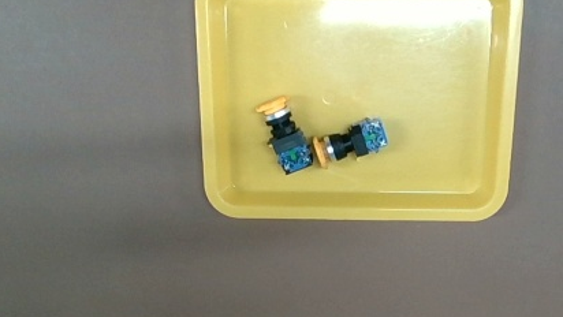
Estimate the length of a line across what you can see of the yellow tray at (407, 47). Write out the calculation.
Real span ≈ 32.9 cm
Opposite edges: (200, 91), (514, 95)
Span in the image = sqrt((514 - 200)^2 + (95 - 91)^2) = 314 px
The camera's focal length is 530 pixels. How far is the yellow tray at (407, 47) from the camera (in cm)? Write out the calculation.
Depth = focal length * real span / span in the image = 530 * 32.9 / 314 = 55.5 cm
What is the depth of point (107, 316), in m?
0.66
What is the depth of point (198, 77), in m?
0.56
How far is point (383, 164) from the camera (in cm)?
59.8
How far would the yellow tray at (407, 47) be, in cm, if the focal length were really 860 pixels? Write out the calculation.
Depth = focal length * real span / span in the image = 860 * 32.9 / 314 = 90.1 cm
